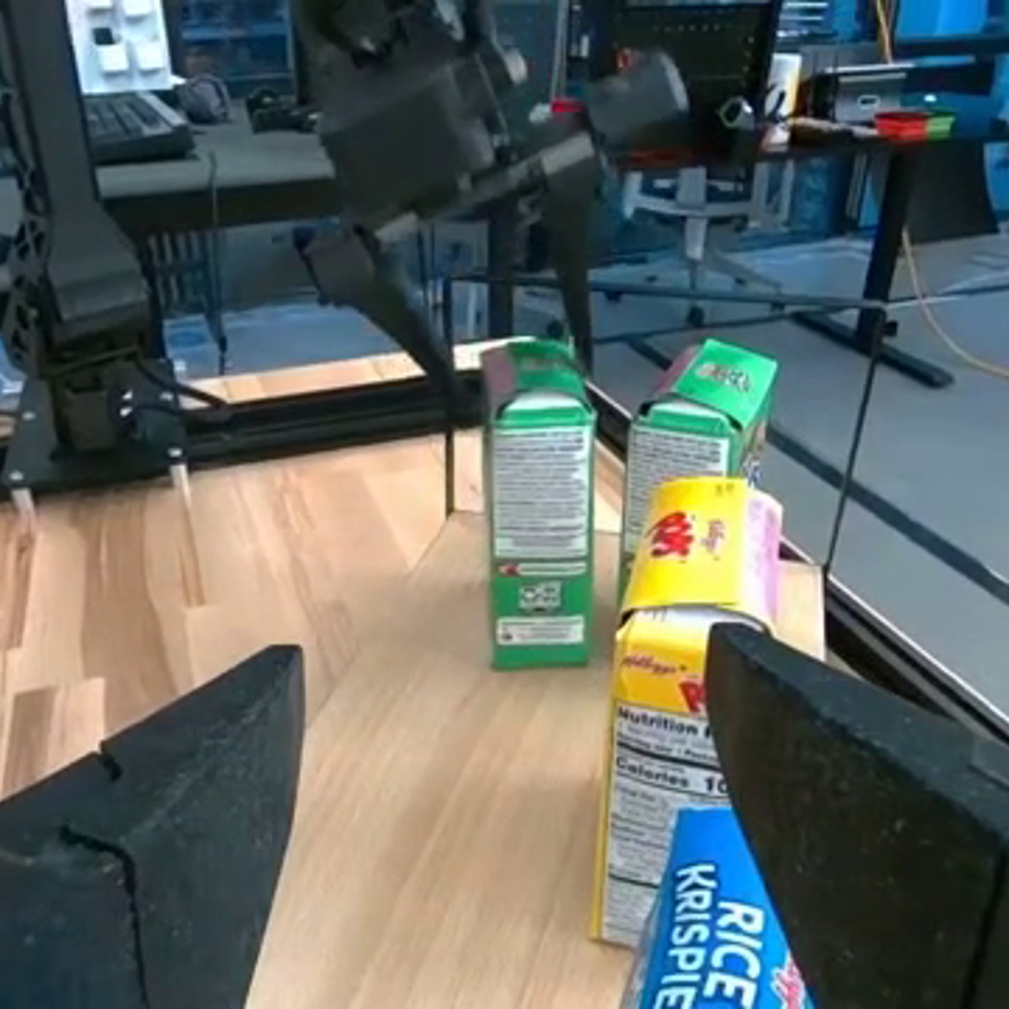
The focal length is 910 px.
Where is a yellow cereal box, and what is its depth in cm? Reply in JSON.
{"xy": [702, 584], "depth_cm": 22.4}
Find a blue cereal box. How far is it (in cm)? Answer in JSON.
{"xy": [716, 962], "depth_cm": 13.7}
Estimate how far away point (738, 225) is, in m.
3.630
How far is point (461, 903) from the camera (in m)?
0.295
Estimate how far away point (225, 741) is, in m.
0.076
